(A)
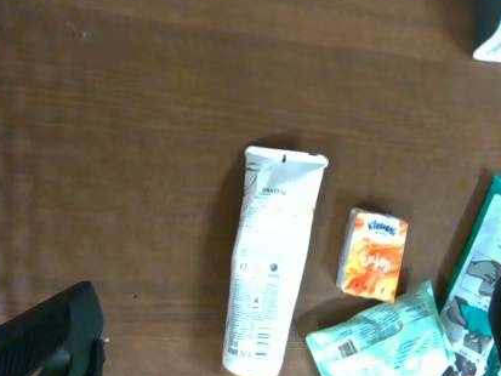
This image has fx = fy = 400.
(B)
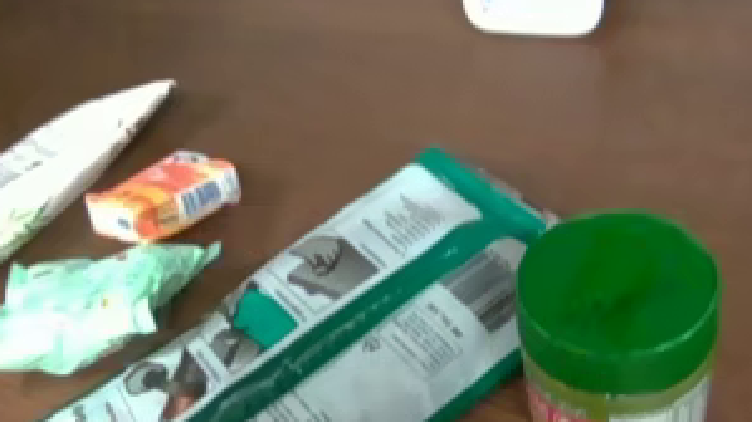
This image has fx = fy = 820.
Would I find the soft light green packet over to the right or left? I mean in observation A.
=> Right
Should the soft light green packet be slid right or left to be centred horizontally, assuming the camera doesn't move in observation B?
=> Right
